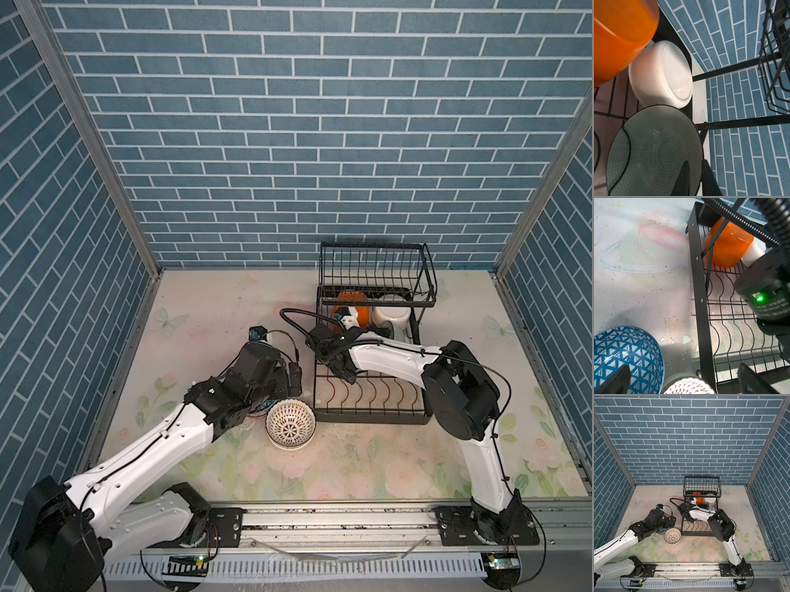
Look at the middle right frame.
Which is closer to the camera if you compare the blue-patterned bowl at (615, 355) and pixel (642, 229)?
The blue-patterned bowl at (615, 355)
Does pixel (693, 357) appear closer to the camera than pixel (610, 320) in this picture?
No
Now determine: pixel (634, 229) or pixel (604, 316), which is farther from the camera?
Pixel (634, 229)
Find the depth of pixel (623, 235). [inches]
Approximately 10.7in
